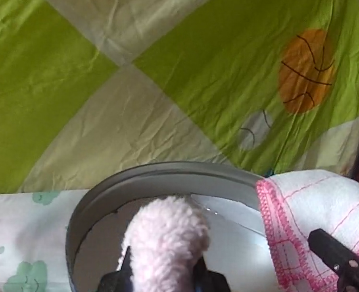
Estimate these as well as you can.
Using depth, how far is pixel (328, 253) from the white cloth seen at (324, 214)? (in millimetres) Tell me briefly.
Estimated: 30 millimetres.

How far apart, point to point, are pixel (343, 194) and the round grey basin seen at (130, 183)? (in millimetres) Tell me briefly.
Around 218 millimetres, point to point.

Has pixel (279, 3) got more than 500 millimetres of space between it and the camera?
Nope.

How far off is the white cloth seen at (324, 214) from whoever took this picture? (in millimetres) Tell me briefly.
About 151 millimetres.

